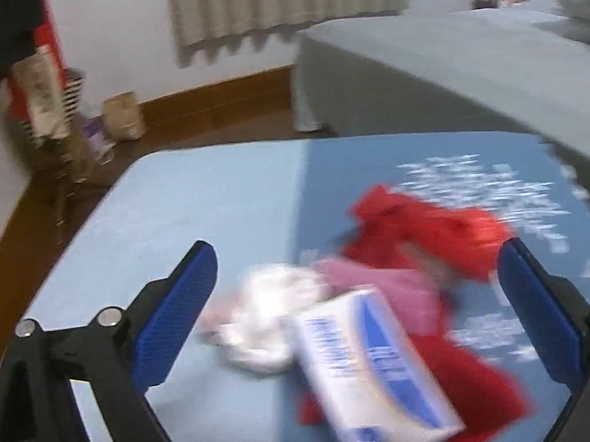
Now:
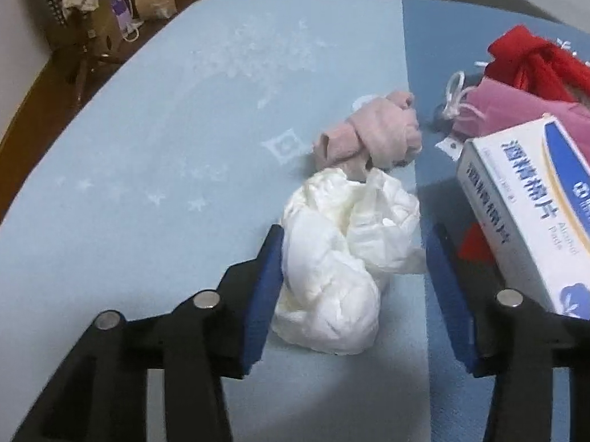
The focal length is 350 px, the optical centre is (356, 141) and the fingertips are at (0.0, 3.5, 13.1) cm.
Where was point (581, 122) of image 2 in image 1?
[402, 290]
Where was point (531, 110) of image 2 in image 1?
[360, 279]
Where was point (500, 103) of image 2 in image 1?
[339, 274]
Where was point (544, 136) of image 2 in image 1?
[356, 310]
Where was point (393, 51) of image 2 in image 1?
[284, 212]
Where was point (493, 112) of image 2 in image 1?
[332, 281]
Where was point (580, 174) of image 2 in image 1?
[386, 340]
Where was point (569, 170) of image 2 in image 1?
[376, 337]
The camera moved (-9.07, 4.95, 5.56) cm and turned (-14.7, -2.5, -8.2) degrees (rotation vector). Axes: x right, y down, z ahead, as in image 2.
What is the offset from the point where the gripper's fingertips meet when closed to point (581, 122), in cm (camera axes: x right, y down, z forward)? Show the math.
Same point in image 1: (402, 290)
Lens distortion: too large to triangulate
Depth by eye ≈ 16.1 cm
Right of the camera ≈ 12.1 cm
Down from the camera ≈ -1.0 cm
Offset = (right, down, depth) - fingertips = (12.1, -1.0, 16.1) - (0.0, 3.5, 13.1) = (12.1, -4.5, 3.0) cm
Between the fingers? no
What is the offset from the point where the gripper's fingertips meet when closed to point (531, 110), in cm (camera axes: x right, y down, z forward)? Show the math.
Same point in image 1: (360, 279)
Lens distortion: too large to triangulate
Depth by eye ≈ 17.8 cm
Right of the camera ≈ 9.7 cm
Down from the camera ≈ -1.8 cm
Offset = (right, down, depth) - fingertips = (9.7, -1.8, 17.8) - (0.0, 3.5, 13.1) = (9.7, -5.3, 4.7) cm
Between the fingers? no
